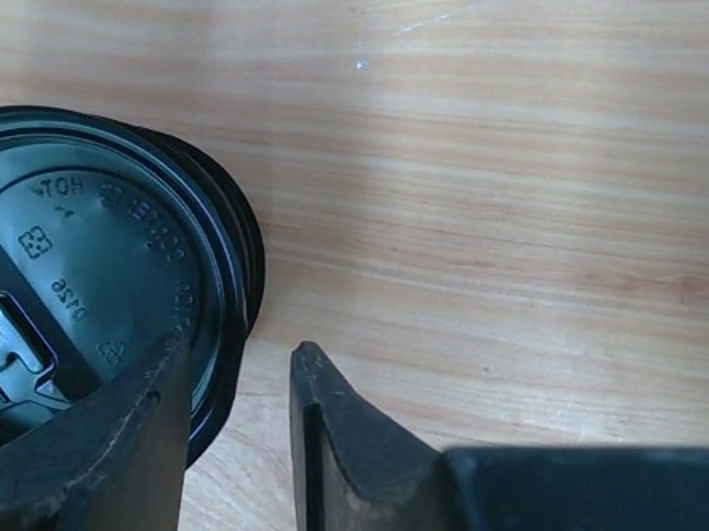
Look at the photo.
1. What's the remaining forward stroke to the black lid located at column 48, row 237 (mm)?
27
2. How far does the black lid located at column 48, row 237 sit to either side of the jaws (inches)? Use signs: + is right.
-1.8
